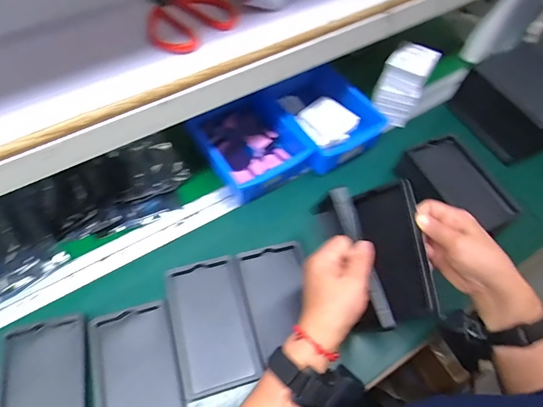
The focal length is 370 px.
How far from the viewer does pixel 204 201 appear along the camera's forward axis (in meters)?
0.562

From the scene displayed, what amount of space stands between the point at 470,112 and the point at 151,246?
0.581 metres

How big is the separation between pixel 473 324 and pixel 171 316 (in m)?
0.353

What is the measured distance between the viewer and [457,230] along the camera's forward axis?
0.413m

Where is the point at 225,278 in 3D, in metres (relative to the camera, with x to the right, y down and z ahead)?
(-0.062, 0.100, 0.498)

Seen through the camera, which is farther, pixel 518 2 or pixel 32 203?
pixel 518 2

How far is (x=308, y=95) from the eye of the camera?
2.160 feet

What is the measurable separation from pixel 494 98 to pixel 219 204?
1.536ft

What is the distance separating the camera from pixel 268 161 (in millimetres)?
600

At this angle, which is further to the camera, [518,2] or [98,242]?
[518,2]

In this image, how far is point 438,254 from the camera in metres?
0.427

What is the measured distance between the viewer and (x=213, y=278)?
497 millimetres

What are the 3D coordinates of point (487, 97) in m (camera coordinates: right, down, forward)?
(0.350, -0.172, 0.613)

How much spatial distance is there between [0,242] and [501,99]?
0.760 metres

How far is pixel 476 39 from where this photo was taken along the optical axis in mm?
732

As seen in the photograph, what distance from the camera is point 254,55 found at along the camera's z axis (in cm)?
41.0

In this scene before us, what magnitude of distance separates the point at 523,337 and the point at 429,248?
0.416 feet

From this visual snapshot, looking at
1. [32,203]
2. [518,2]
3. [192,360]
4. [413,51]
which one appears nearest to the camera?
[192,360]

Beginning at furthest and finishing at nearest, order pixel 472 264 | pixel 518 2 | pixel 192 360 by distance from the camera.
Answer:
pixel 518 2, pixel 192 360, pixel 472 264

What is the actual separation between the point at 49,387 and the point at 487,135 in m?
0.744

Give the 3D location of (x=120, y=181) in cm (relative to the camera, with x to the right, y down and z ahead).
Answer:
(-22.4, -3.3, 54.8)

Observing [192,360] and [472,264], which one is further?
[192,360]

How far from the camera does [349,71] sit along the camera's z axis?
2.038ft
